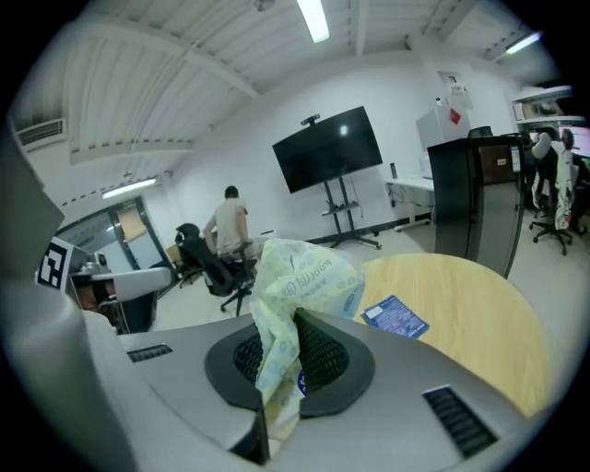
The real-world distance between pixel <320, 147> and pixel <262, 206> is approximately 2.4 metres.
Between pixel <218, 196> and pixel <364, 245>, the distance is 4.8 metres.
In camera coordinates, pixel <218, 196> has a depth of 4.6 metres.
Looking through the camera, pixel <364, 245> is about 3.0 metres away.
